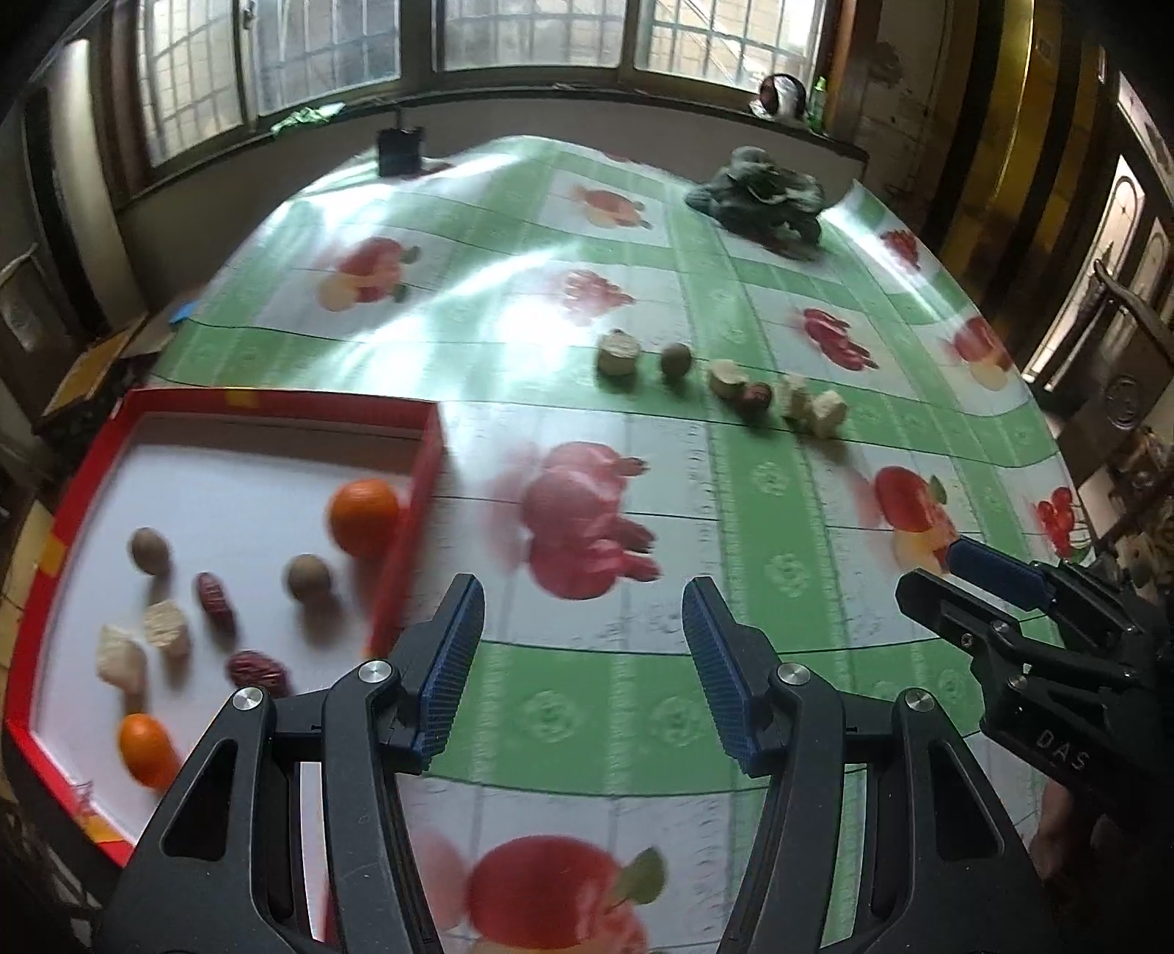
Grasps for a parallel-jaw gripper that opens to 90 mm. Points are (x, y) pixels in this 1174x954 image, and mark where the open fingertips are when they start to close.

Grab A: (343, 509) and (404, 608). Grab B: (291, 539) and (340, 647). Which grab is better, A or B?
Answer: B

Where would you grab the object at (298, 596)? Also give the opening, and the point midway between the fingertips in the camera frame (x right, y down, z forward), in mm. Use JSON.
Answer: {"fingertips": [[288, 555], [353, 619]], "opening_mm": 48, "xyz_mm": [-114, 46, 168]}

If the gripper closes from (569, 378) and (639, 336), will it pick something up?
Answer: Yes

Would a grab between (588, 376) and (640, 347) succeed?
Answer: Yes

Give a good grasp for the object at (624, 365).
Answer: [[583, 385], [649, 343]]

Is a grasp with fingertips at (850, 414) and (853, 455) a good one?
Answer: No

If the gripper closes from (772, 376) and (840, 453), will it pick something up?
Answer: Yes

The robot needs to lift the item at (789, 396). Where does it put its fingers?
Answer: [[766, 408], [847, 425]]

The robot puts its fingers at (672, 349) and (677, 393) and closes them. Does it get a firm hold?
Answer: Yes

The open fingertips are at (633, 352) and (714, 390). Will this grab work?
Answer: No

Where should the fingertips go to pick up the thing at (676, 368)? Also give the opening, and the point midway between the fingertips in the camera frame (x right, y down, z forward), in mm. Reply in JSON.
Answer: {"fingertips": [[656, 343], [691, 401]], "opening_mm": 57, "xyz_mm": [57, -68, 274]}

